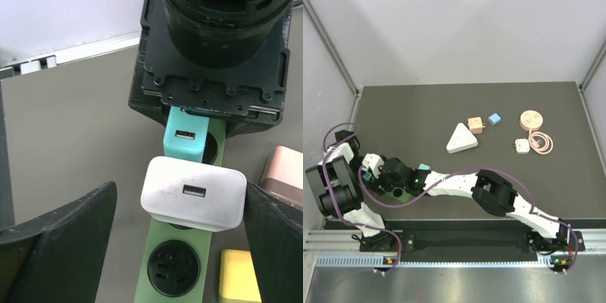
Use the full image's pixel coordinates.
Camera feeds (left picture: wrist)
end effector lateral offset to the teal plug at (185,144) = Right: 4 millimetres
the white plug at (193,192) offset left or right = Right: 8 millimetres
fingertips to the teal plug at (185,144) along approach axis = 22 millimetres
